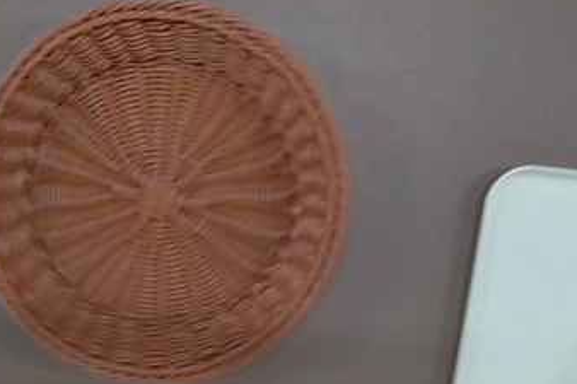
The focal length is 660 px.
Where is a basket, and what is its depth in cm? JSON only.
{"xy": [157, 190], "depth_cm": 54.7}
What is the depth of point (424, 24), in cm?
53.1
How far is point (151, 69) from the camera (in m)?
0.529
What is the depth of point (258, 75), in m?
0.507
